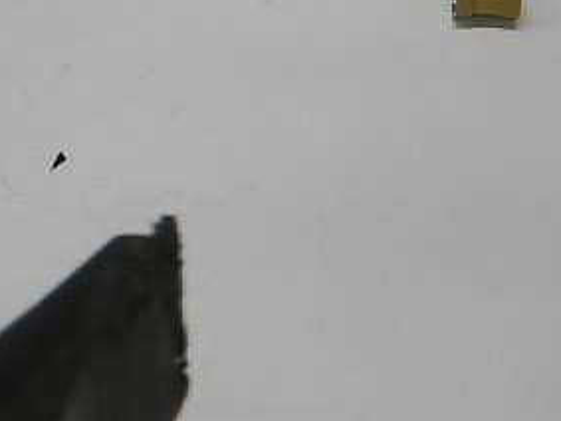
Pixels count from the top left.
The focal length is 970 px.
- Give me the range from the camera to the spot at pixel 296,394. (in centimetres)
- The camera sees the spot at pixel 296,394 at a depth of 37.3 cm.
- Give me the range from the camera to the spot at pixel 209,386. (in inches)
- The depth of the spot at pixel 209,386 is 14.8 in.
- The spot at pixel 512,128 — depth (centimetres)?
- From where the picture was taken, the spot at pixel 512,128 is about 44.6 cm away.
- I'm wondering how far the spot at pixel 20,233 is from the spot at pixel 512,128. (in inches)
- The actual distance between the spot at pixel 512,128 and the spot at pixel 20,233 is close to 8.7 in.
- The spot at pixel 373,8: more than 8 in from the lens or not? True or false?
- true
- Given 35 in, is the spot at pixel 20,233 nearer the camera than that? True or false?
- true
